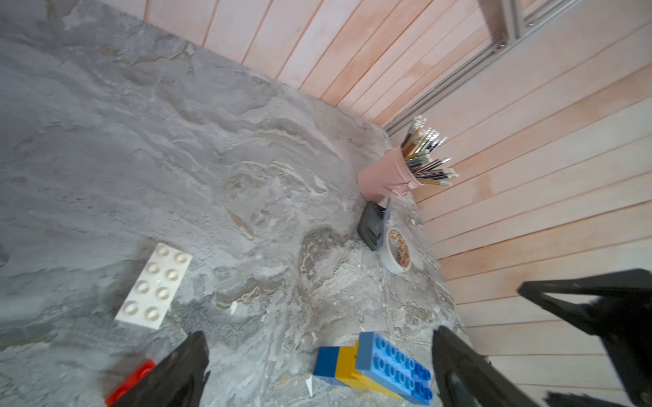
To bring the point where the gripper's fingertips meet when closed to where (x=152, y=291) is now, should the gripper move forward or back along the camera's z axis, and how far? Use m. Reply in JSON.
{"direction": "forward", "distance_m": 0.100}

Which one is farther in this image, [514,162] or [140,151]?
[514,162]

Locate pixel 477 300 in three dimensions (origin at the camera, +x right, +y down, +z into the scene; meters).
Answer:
(0.455, 0.250, 0.658)

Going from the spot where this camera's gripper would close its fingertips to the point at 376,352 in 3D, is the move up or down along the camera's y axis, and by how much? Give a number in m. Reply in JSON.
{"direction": "down", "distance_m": 0.074}

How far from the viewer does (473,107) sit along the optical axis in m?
0.63

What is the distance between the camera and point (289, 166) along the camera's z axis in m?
0.39

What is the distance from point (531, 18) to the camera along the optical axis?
1.712 feet

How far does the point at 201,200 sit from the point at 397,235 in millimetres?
405

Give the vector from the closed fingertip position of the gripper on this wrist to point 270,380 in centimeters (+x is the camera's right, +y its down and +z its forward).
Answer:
(-5.4, 12.4, 15.2)

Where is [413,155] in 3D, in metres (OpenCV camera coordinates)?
(0.172, -0.090, 0.420)

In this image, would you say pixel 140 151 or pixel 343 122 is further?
pixel 343 122

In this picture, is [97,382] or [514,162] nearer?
[97,382]

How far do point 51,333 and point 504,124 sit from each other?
0.85 meters

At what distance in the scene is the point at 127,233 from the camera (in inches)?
8.38

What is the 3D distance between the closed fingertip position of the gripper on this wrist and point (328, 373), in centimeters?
21.7

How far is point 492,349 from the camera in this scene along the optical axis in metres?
0.64

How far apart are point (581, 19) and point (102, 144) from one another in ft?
2.90

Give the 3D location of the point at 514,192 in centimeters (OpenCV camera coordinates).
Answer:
(50.4, -3.8, 59.1)

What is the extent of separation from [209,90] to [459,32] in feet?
1.83

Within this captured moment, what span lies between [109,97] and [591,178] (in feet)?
2.83

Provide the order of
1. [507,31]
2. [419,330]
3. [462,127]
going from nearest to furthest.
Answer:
[419,330], [507,31], [462,127]

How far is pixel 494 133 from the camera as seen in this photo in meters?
0.61

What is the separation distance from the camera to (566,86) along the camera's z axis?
0.52 m

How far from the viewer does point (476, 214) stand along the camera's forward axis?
0.65 metres

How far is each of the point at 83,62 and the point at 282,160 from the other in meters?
0.24

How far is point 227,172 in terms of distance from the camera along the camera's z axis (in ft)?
1.00

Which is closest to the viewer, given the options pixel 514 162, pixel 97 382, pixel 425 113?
pixel 97 382
